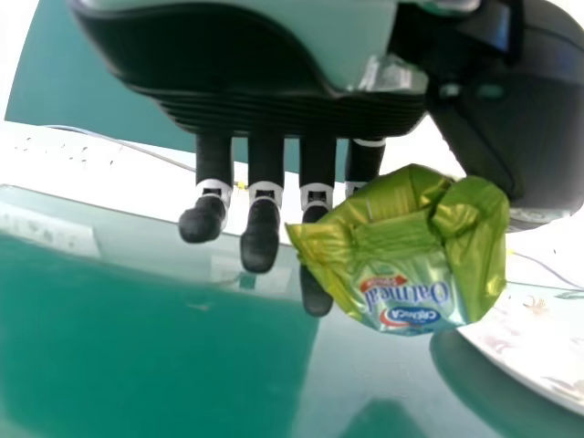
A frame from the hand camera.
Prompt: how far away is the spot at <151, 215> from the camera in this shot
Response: 0.391 metres

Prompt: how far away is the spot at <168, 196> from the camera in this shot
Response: 0.408 metres

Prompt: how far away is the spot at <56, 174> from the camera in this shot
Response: 0.393 metres

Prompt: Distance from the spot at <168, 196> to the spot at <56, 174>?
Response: 0.164 metres

